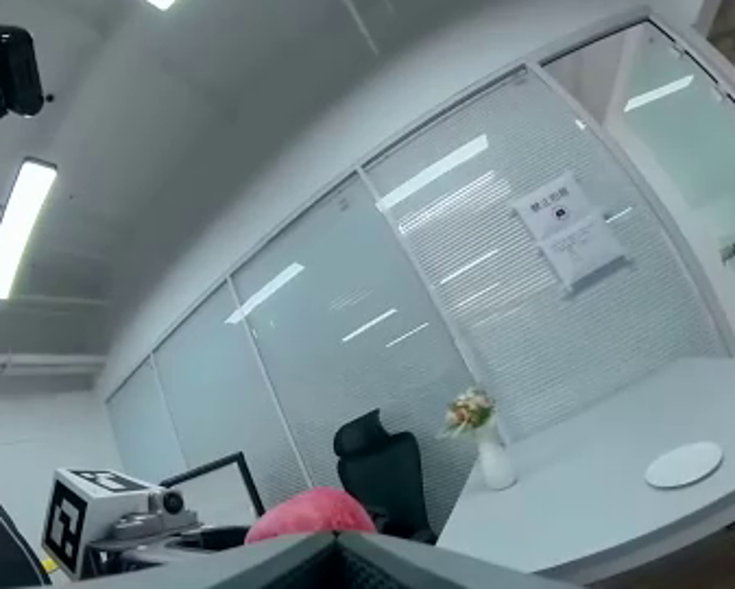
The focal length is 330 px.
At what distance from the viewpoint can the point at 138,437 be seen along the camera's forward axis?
2.444m

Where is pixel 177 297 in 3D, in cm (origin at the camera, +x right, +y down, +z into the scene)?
(-150.5, -2.5, 242.6)

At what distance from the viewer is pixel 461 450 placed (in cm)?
140.6

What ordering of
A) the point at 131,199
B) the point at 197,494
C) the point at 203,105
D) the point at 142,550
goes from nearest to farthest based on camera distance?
the point at 142,550 < the point at 197,494 < the point at 203,105 < the point at 131,199

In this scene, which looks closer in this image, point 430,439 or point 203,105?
point 430,439

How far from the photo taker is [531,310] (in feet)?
4.630

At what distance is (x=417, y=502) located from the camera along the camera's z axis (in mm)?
1170

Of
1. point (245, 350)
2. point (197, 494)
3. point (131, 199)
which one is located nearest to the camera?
point (197, 494)

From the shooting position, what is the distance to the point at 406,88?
1903mm

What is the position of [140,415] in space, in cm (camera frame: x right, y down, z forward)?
(-206.9, 101.1, 245.8)

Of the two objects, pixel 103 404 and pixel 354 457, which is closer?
pixel 354 457

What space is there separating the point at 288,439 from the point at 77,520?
1811 mm

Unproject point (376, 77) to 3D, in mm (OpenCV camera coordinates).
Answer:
(66, -1384, 2009)

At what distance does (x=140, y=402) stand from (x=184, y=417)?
0.698 m

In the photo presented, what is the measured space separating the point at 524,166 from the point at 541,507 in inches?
58.25

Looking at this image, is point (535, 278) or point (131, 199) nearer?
point (535, 278)

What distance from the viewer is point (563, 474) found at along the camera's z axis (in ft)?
2.328

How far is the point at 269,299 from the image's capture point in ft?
6.601

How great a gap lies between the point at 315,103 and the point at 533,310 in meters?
1.884

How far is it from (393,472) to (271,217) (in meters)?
1.703

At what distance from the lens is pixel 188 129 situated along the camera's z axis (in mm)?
2524

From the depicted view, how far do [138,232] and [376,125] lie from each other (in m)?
2.422

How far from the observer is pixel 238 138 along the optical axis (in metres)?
2.413
